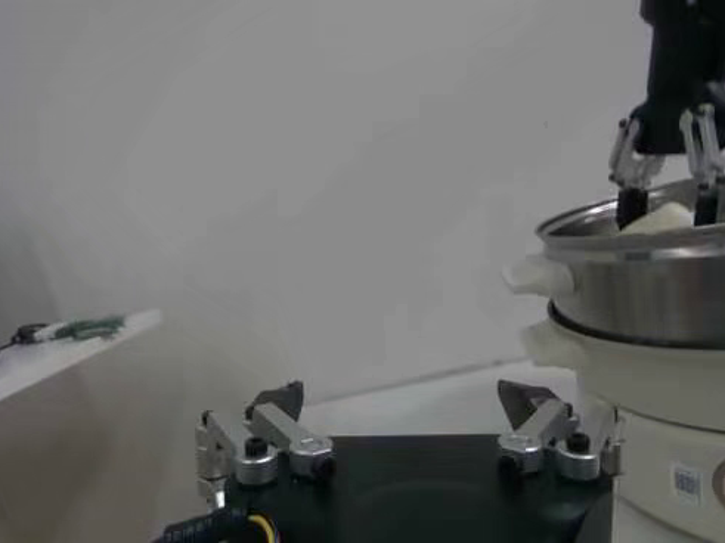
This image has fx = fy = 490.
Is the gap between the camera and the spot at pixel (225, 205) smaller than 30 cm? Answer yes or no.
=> no
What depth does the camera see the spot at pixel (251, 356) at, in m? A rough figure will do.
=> about 0.78 m
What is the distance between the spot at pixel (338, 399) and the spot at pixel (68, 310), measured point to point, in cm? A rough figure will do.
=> about 47 cm
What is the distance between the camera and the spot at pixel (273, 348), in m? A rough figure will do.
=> about 0.77 m
